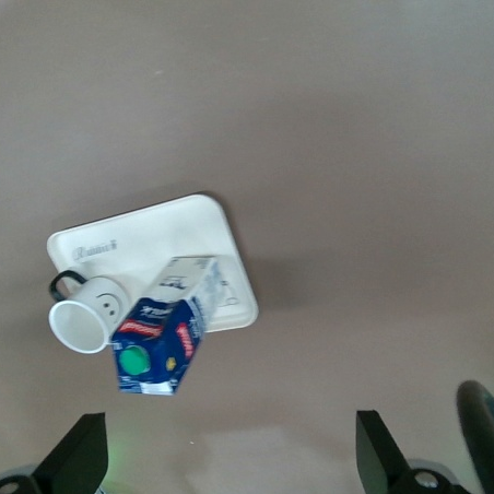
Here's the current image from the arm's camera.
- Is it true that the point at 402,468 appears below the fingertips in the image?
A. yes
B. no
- A. yes
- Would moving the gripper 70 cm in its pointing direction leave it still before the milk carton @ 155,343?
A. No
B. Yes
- A. No
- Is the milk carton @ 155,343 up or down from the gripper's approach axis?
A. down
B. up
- A. down
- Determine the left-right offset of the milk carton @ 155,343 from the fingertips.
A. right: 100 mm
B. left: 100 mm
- B. left: 100 mm
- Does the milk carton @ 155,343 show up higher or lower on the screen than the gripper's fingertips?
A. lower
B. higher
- B. higher
